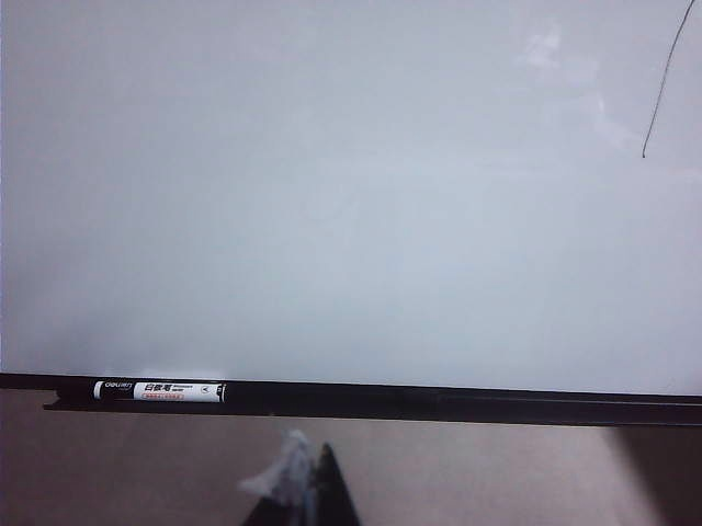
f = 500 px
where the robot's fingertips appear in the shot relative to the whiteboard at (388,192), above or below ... below
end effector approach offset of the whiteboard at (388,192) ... 11.8 in
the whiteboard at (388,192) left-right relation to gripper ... right
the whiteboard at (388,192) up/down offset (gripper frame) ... down by 2.3 in
